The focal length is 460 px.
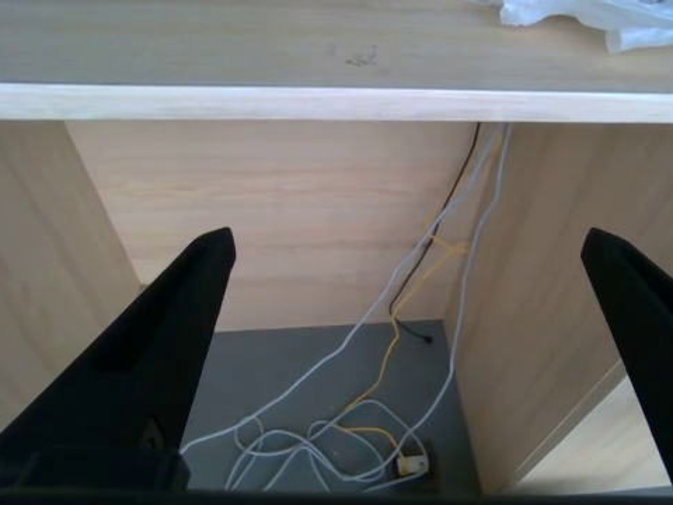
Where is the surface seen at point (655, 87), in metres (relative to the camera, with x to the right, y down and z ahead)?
(0.168, -0.087, 0.230)

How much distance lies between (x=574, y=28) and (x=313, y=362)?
1030 mm

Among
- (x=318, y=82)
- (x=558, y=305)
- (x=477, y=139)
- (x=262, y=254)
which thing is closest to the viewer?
(x=318, y=82)

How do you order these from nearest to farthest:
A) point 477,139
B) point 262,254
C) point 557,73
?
point 557,73 < point 477,139 < point 262,254

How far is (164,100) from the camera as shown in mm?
211

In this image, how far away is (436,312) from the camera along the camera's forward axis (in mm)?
1230

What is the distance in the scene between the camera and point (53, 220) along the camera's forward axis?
0.76 meters

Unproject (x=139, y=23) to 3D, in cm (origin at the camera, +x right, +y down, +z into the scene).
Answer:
(-10.5, -12.3, 26.1)

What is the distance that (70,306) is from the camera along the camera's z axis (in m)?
0.80

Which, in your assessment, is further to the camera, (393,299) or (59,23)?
(393,299)

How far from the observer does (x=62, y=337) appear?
0.77m

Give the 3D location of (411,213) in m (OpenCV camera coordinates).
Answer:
(0.161, -0.079, 0.974)

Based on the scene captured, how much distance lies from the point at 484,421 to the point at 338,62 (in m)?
0.93

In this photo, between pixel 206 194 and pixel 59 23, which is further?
pixel 206 194

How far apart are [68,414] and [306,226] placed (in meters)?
0.92

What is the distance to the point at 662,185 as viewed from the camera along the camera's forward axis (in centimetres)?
45.6

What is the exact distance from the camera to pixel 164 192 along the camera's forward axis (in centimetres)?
90.8

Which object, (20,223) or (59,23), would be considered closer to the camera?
(59,23)

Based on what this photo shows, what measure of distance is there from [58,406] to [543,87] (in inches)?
9.27

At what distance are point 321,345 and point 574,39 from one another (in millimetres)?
1040

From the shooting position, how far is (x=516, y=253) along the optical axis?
2.608ft

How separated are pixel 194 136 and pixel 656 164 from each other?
69.4 cm

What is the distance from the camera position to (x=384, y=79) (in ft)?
0.72
